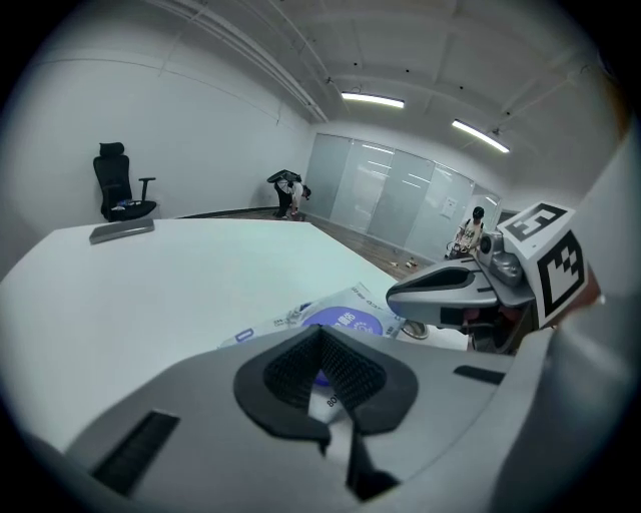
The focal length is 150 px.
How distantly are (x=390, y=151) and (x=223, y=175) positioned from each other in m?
3.771

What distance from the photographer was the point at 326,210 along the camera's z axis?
14.047ft

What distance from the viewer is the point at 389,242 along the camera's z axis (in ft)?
12.667

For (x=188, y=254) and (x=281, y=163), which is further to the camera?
(x=281, y=163)

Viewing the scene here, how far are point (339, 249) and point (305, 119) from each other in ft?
15.308

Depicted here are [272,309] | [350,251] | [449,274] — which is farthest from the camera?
[350,251]

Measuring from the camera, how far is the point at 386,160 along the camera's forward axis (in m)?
3.287

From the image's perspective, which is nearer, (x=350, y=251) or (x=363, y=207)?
(x=350, y=251)

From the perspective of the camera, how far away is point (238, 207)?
9.295ft

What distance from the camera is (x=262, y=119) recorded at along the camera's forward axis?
2.265 meters

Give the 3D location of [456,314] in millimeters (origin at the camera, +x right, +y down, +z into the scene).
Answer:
(112, 49, 94)

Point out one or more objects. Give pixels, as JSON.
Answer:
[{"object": "pack", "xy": [342, 318]}]

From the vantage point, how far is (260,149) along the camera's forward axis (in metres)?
2.628

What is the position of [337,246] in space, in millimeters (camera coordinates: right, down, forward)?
(54, -23, 458)

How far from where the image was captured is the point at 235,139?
2.037 m

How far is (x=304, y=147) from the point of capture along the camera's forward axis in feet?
12.575

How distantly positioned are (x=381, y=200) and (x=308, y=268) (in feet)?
13.032

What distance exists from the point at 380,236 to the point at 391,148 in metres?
2.323
